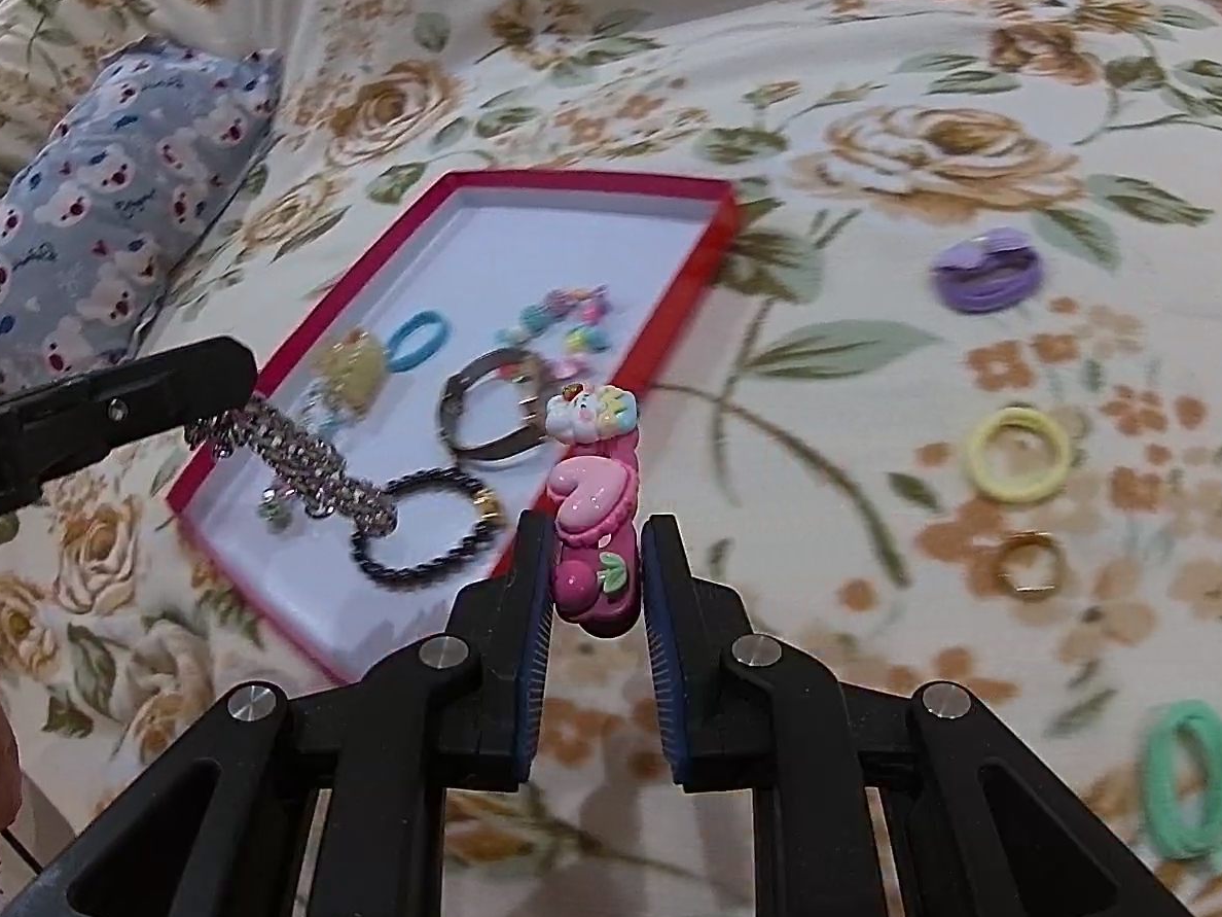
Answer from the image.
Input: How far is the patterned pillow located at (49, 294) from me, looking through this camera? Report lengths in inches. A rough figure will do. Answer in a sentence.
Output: From the viewpoint of this photo, the patterned pillow located at (49, 294) is 20 in away.
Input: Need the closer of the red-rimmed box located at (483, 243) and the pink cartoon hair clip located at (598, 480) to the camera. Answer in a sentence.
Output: Looking at the red-rimmed box located at (483, 243) and the pink cartoon hair clip located at (598, 480), the camera sits closer to the pink cartoon hair clip.
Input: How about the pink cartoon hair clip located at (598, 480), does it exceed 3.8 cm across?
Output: No.
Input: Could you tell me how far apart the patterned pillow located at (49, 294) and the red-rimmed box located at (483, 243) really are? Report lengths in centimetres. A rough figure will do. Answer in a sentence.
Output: The vector from the patterned pillow located at (49, 294) to the red-rimmed box located at (483, 243) has a length of 53 cm.
